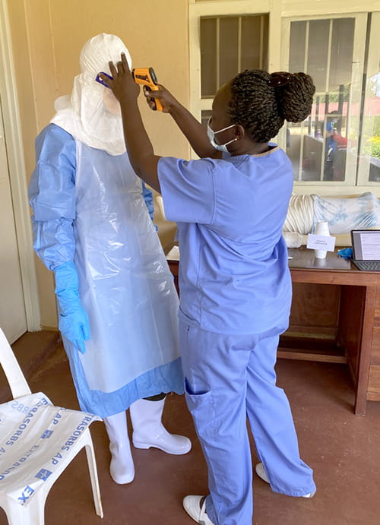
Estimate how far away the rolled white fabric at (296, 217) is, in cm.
243.9
